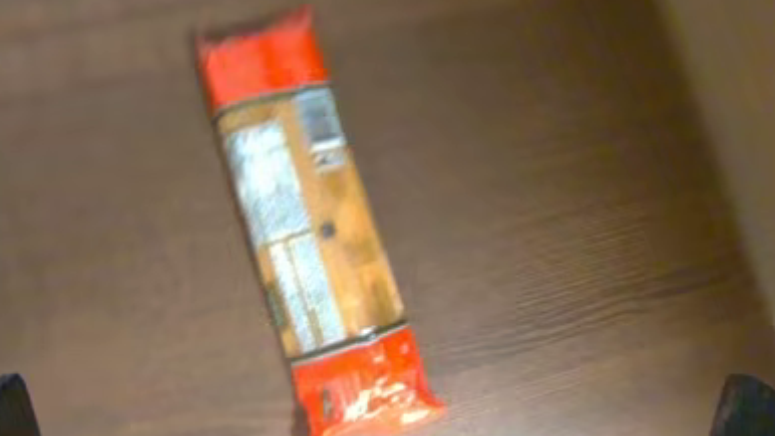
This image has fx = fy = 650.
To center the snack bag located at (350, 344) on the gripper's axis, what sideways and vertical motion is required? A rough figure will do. 23 millimeters to the left, then 212 millimeters down
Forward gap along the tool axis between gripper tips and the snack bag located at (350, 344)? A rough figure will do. 273 millimeters
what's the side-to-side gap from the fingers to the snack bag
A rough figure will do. 23 millimeters to the left
